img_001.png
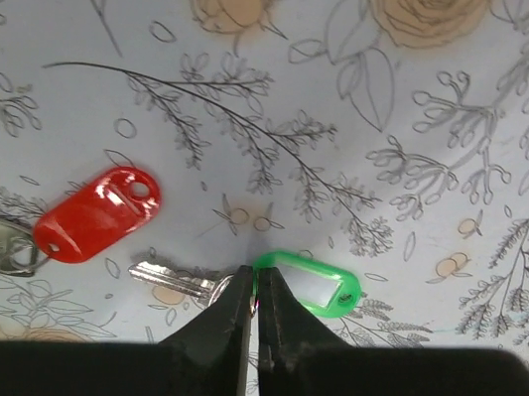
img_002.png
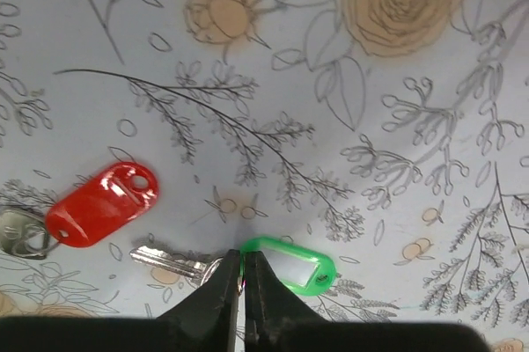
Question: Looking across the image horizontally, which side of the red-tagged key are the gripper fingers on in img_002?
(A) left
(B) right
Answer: (B) right

